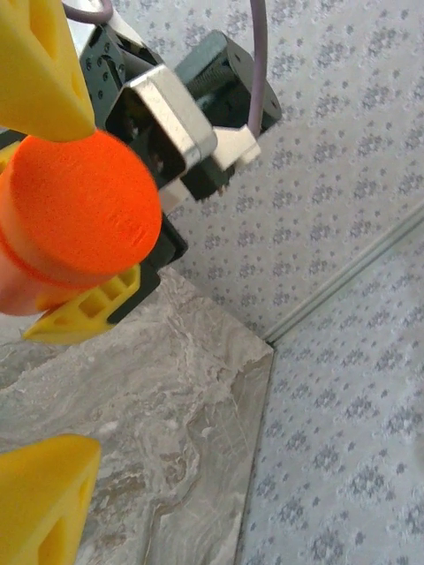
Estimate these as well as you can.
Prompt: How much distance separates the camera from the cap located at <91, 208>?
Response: 10.9 cm

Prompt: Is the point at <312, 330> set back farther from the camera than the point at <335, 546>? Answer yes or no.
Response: yes

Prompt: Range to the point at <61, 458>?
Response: 8.3 cm

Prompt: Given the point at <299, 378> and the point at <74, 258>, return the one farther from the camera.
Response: the point at <299, 378>

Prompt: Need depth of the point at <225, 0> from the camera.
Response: 64.2 cm

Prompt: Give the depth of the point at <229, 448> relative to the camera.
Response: 61.0 cm

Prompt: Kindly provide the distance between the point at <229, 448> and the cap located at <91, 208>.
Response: 59.7 cm

